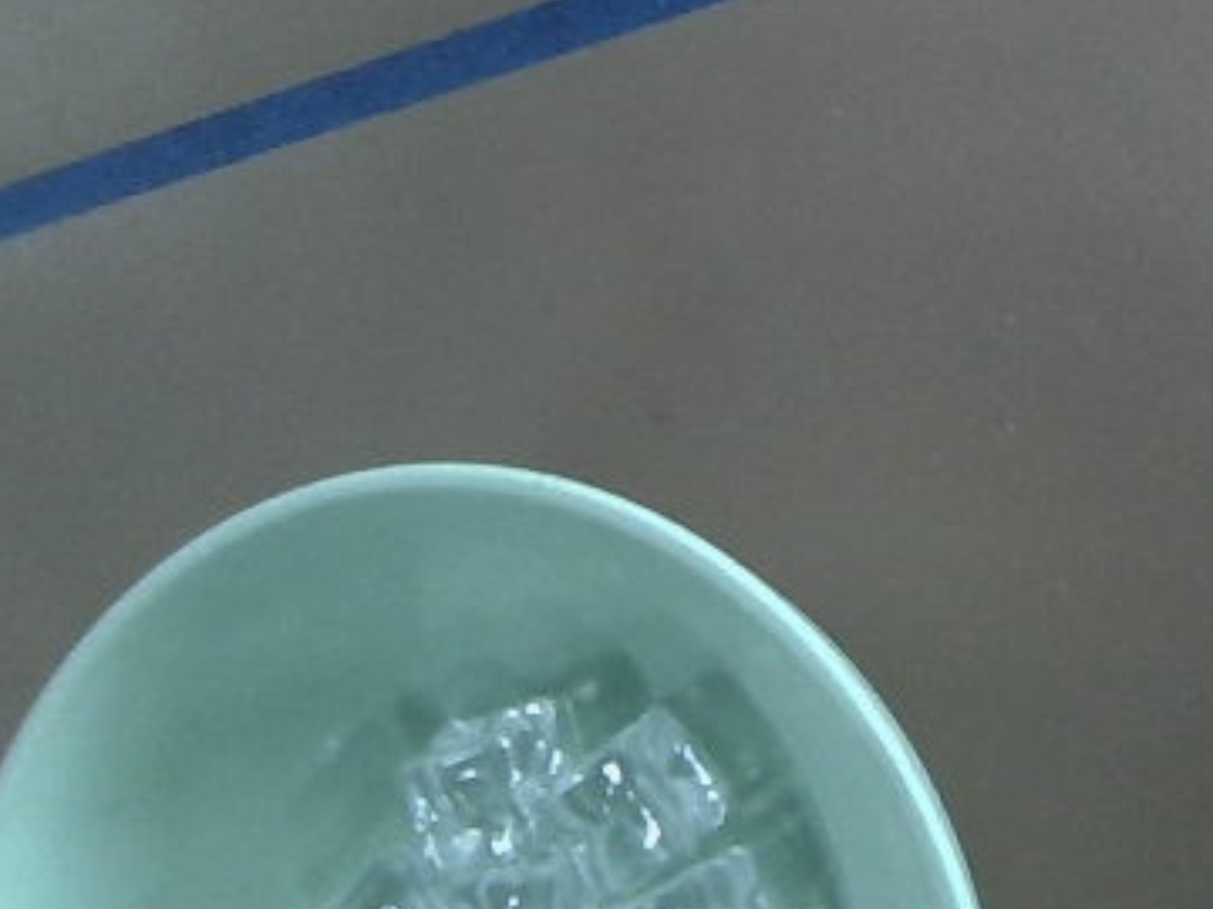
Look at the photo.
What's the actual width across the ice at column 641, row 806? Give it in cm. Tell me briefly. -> It measures about 2.3 cm.
